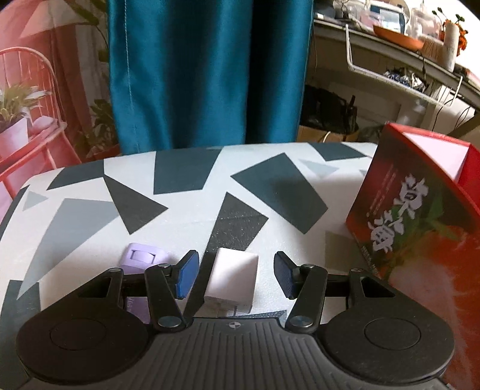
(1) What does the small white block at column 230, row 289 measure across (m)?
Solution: Just about 0.035 m.
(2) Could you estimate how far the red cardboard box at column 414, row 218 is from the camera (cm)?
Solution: The red cardboard box at column 414, row 218 sits about 13.6 cm away.
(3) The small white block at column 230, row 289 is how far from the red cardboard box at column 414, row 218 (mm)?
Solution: Just about 155 mm.
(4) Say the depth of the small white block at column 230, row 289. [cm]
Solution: Approximately 15.8 cm.
